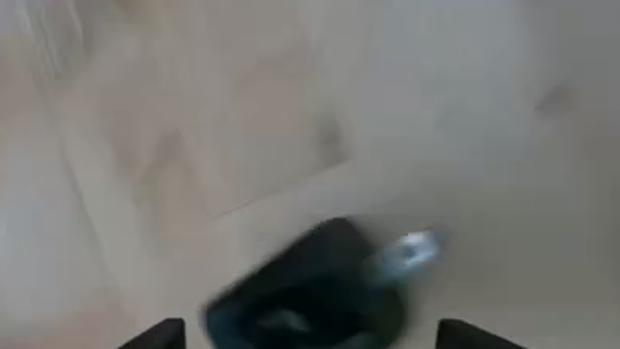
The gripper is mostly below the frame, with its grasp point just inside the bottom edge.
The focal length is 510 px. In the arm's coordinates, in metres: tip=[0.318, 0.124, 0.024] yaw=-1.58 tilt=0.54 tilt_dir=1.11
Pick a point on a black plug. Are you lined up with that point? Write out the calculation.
Black plug: pixel (295, 319)
Where the gripper would land: (315, 331)
Error right in the picture ≈ -0.005 m
Error up in the picture ≈ 0.002 m
Picture right, in the arm's axes = (cos(yaw), sin(yaw)) = (cos(-1.58), sin(-1.58)) = (-0.009, -1.000)
Picture up, in the arm's axes = (-sin(yaw), cos(yaw)) = (1.000, -0.009)
Move = error right * picture right + error up * picture up = -0.005 * (-0.009, -1.000) + 0.002 * (1.000, -0.009) = (0.002, 0.005) m
New position = tip + move = (0.318, 0.124) + (0.002, 0.005) = (0.320, 0.129) m
Distance to move = sqrt(0.002^2 + 0.005^2) = 0.005 m
Lined up (within 0.02 m)? 0.005 < 0.02, so yes
